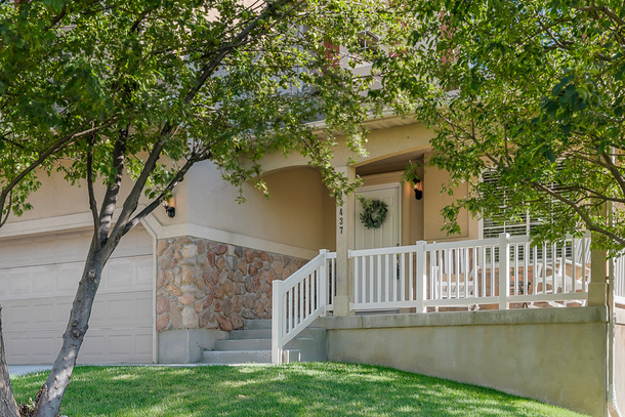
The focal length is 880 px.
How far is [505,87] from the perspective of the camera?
27.6 feet

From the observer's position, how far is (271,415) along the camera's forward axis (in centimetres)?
861

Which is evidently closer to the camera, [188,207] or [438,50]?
[438,50]

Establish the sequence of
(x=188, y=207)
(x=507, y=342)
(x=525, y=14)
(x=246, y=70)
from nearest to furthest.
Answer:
(x=525, y=14)
(x=246, y=70)
(x=507, y=342)
(x=188, y=207)

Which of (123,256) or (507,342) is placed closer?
(507,342)

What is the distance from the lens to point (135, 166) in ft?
29.8

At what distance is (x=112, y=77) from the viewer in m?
7.17

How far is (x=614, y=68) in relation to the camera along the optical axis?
21.0ft

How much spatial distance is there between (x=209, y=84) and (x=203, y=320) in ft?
18.2

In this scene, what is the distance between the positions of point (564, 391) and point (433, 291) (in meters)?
2.13

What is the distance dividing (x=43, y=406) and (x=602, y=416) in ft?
21.1

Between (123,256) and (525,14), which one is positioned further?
(123,256)

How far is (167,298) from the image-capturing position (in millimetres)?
13414

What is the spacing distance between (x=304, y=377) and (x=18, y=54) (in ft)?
17.0

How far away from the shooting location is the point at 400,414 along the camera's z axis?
354 inches

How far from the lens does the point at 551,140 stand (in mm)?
6892

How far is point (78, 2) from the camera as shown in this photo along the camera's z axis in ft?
23.6

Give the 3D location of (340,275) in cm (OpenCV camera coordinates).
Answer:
(41, 95, 1271)

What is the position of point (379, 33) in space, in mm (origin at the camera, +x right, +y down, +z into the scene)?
(711, -1855, 9209)

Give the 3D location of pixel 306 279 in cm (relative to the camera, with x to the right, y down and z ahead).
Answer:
(-8, 99, 1249)

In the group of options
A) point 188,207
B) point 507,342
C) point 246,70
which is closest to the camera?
point 246,70

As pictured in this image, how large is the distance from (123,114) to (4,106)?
96 centimetres

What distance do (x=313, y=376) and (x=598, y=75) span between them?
5304 millimetres
